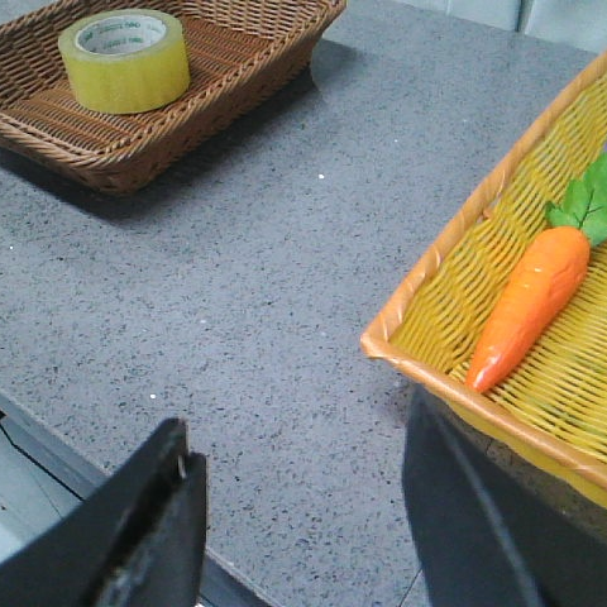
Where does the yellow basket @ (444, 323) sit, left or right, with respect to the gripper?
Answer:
The answer is right.
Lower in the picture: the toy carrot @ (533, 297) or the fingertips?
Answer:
The fingertips are lower in the picture.
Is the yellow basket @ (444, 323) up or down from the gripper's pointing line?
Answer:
Go down.
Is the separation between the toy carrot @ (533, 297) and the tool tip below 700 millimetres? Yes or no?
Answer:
Yes.
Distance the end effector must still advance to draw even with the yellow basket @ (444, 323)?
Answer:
The yellow basket @ (444, 323): 9.1 inches.
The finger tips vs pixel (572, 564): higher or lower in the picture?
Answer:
The finger tips are higher in the picture.
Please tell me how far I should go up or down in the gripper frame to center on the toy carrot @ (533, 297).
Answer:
The gripper should go 2.5 inches down.
